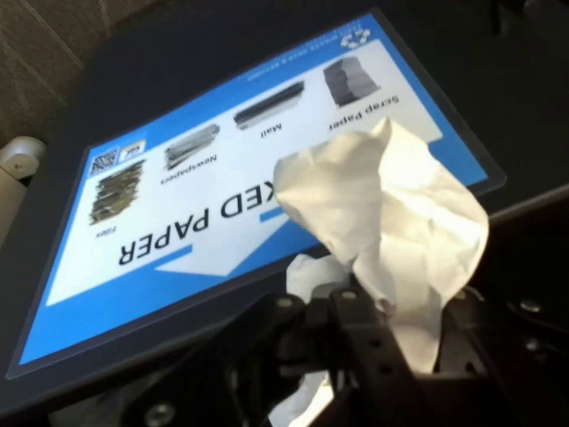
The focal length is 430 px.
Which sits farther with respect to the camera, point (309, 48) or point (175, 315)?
point (309, 48)

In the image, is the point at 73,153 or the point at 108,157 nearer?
the point at 108,157

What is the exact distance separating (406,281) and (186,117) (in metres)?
0.290

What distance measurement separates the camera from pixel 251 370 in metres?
0.114

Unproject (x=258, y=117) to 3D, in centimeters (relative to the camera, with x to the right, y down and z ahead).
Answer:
(-1.9, -7.1, 32.2)

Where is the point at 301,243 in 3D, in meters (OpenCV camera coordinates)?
(0.009, 0.015, 0.223)

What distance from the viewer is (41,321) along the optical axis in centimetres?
27.7

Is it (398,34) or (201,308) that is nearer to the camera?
(201,308)

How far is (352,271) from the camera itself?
138 millimetres

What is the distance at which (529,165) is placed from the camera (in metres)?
0.196

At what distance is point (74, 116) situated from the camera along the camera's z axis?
0.500m

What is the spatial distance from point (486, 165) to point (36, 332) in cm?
27.5

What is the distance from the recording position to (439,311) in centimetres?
13.0

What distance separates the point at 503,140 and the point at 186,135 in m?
0.237

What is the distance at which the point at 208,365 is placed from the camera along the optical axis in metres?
0.096

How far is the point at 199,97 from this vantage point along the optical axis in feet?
1.279

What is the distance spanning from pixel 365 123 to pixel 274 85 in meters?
0.108

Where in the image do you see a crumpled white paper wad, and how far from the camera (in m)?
[414, 219], 0.135 m
